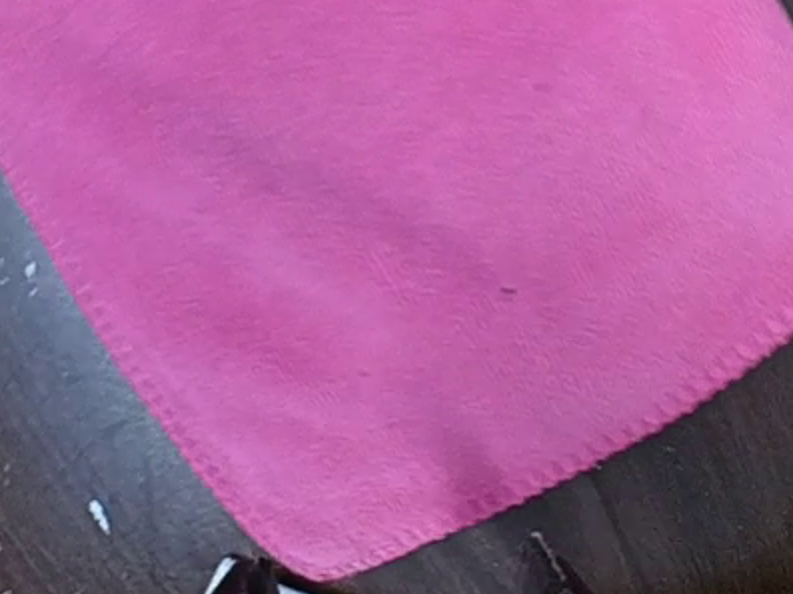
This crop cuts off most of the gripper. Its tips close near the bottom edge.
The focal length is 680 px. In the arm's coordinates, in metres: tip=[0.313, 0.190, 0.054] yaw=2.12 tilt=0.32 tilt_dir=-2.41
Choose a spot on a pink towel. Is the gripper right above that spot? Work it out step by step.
Pink towel: at (426, 147)
Spot straight below the gripper: (412, 471)
Offset right in the picture ≈ 0.003 m
Offset up in the picture ≈ 0.066 m
Picture right, in the arm's axes = (cos(yaw), sin(yaw)) = (cos(2.12), sin(2.12)) = (-0.522, 0.853)
Picture up, in the arm's axes = (-sin(yaw), cos(yaw)) = (-0.853, -0.522)
Move = offset right × picture right + offset up × picture up = 0.003 × (-0.522, 0.853) + 0.066 × (-0.853, -0.522) = (-0.058, -0.032) m
Goal = tip + move = (0.313, 0.190) + (-0.058, -0.032) = (0.255, 0.158) m
Length of the move = √((-0.058)² + (-0.032)²) = 0.066 m
Lined up (within 0.02 m)? 0.066 ≥ 0.02, so no
